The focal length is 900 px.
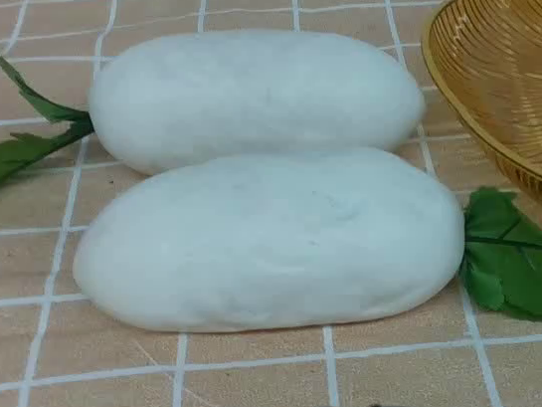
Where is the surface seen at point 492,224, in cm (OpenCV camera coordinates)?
(7.1, 0.7, 28.5)

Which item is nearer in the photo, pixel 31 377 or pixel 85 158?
pixel 31 377

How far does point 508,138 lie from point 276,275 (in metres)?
0.137

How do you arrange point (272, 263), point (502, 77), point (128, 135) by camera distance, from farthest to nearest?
1. point (502, 77)
2. point (128, 135)
3. point (272, 263)

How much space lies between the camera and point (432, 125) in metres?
0.374

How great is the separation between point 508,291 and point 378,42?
186 millimetres

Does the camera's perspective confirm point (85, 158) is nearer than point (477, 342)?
No

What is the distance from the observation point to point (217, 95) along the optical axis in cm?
32.8

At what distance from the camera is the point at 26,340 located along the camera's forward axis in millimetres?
298

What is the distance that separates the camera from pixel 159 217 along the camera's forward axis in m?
0.277

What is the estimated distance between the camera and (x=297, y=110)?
325 millimetres

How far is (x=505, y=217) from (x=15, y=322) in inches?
6.50

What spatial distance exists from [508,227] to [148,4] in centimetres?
26.6

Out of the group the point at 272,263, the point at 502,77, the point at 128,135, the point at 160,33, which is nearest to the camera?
the point at 272,263

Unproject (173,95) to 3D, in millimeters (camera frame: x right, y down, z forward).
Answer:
(-35, -39, 330)

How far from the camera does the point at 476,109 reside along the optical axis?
35.9 cm

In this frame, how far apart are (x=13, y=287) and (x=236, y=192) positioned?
0.095 metres

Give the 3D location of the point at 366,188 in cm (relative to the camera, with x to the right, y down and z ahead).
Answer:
(2.9, -0.5, 27.1)

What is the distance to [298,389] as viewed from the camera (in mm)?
268

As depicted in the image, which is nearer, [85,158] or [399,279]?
[399,279]

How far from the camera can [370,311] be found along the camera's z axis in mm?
280

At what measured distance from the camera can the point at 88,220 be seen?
34.5 cm

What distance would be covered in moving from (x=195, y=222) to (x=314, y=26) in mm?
206
